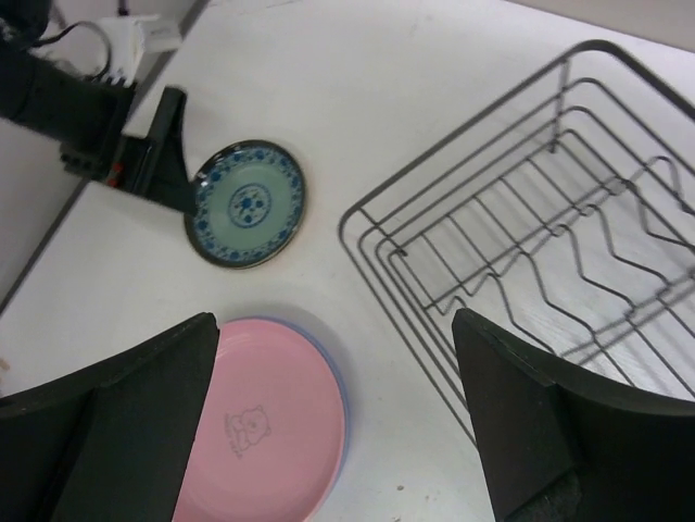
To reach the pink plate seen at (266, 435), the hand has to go left.
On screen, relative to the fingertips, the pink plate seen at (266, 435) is lower.
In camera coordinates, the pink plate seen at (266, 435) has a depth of 40 cm.
